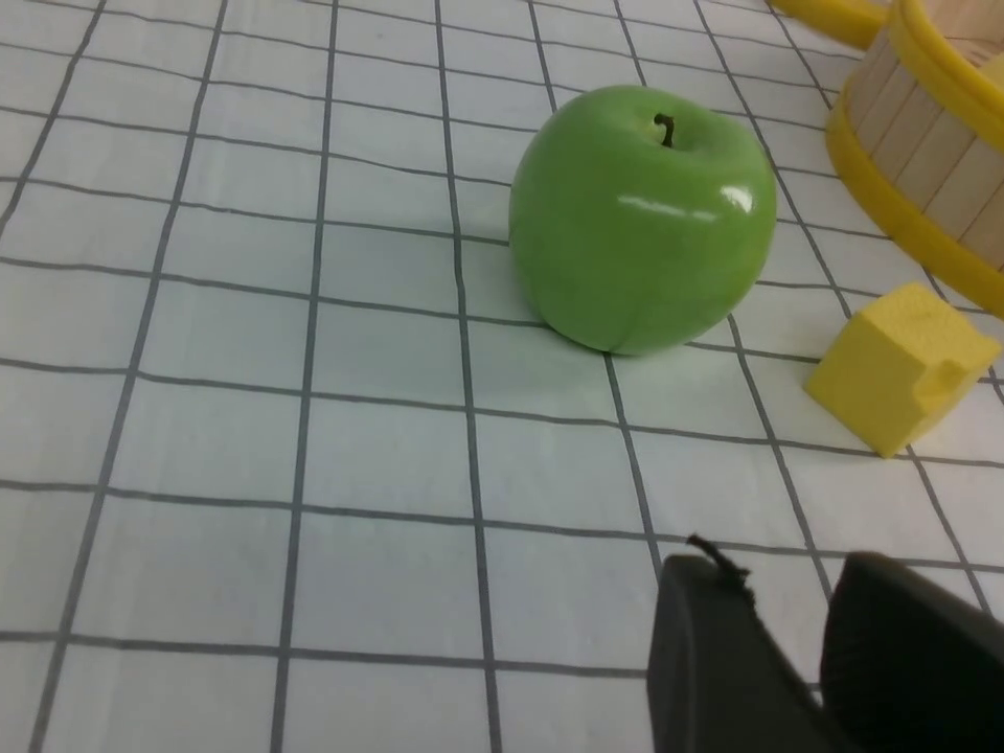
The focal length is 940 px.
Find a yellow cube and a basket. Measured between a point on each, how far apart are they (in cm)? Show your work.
Yellow cube: at (907, 359), depth ≈ 28.1 cm
Basket: at (954, 163), depth ≈ 35.8 cm
Offset in the image plane ≈ 9.6 cm
Depth offset = 35.8 − 28.1 = 7.7 cm
Total distance = √(offset in the image plane² + depth offset²) = √(9.6² + 7.7²) = 12.3 cm
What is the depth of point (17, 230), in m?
0.295
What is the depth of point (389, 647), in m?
0.223
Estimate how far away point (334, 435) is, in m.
0.263
